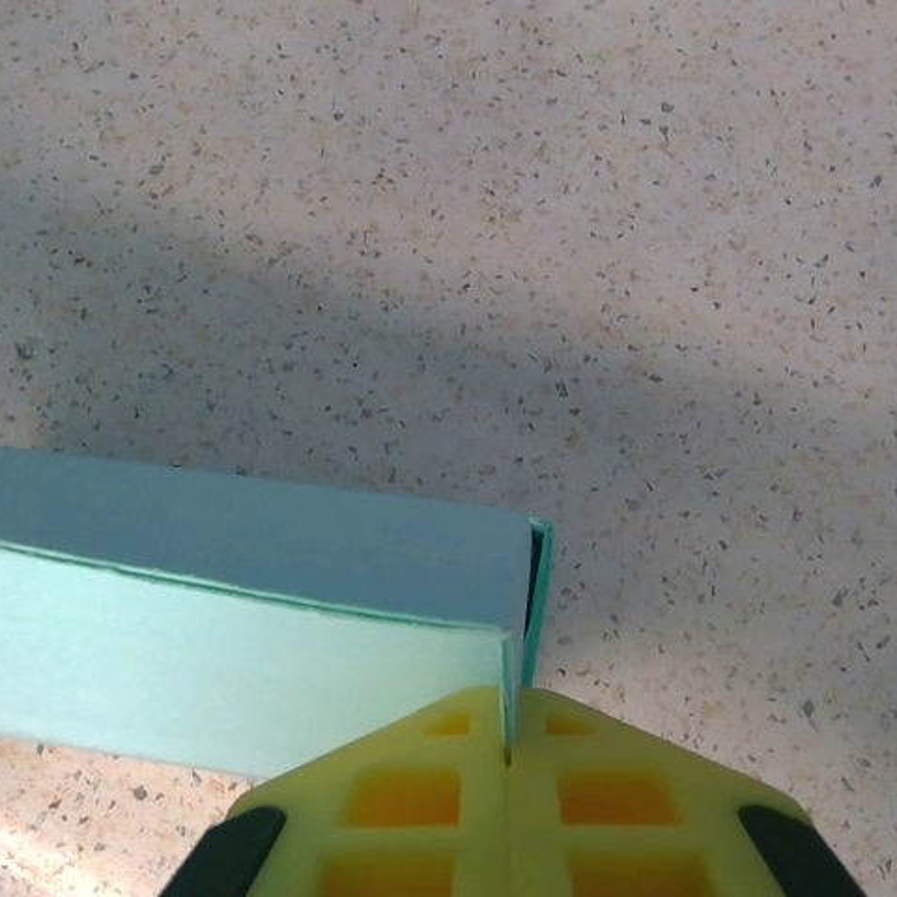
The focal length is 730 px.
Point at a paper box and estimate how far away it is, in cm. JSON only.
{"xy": [236, 625], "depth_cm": 8.9}
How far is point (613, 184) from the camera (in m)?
0.237
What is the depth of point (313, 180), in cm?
23.9
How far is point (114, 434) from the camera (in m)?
0.220
